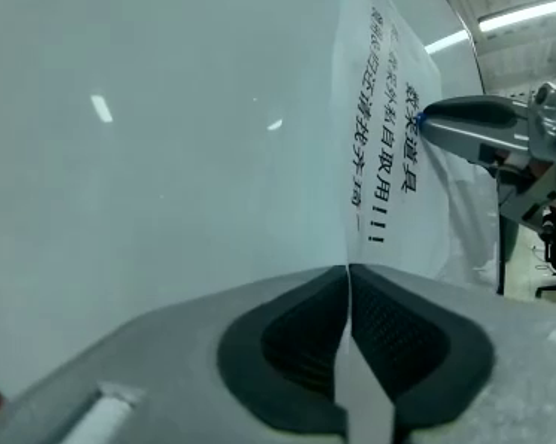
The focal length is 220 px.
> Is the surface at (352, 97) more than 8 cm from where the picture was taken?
Yes.
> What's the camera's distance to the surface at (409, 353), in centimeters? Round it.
7 cm.
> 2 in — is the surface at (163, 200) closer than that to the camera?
No.
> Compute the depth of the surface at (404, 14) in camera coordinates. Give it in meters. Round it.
0.16 m.
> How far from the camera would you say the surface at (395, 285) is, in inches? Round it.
3 in.
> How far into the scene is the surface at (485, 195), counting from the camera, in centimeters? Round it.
33 cm.
